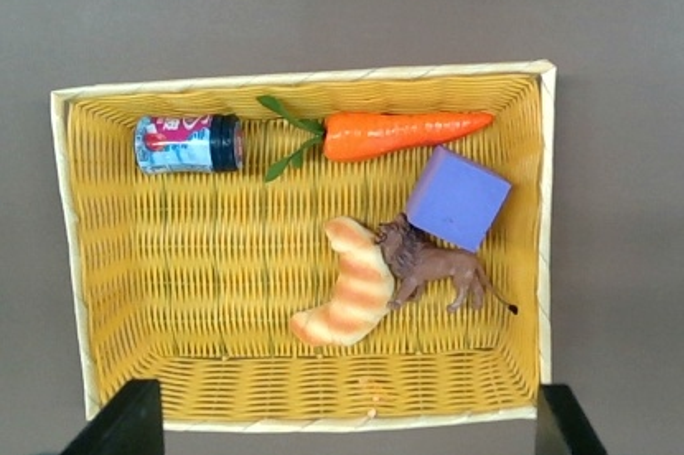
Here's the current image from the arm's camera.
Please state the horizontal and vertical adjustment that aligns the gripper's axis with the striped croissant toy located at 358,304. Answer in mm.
left 19 mm, down 101 mm
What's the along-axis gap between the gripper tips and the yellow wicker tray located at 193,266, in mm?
401 mm
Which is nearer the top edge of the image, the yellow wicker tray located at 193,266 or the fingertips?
the yellow wicker tray located at 193,266
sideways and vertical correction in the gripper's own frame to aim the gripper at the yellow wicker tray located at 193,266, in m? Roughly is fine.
left 0.17 m, down 0.08 m
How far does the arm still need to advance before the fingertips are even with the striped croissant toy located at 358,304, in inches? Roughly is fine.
14 in
